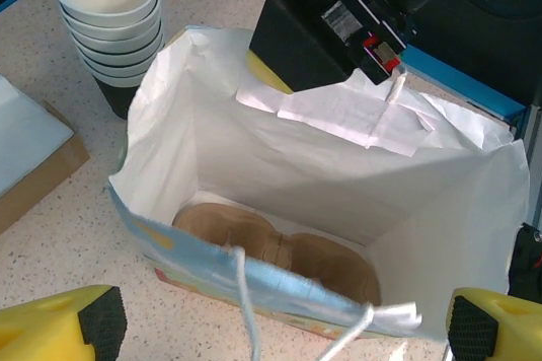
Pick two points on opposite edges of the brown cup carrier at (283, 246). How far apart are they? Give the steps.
True span ≈ 21.1 cm
Opposite edges: (188, 208), (378, 284)
Span in pixels = sqrt((378 - 188)^2 + (284 - 208)^2) = 205 px
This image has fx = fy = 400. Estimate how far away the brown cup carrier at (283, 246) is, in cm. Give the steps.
Depth = focal length * true span / span in pixels = 400 * 21.1 / 205 = 41.2 cm
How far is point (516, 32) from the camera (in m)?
0.545
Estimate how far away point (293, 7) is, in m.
0.193
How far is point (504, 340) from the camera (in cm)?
7.0
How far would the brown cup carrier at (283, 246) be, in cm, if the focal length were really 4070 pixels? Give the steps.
Depth = focal length * true span / span in pixels = 4070 * 21.1 / 205 = 418.9 cm
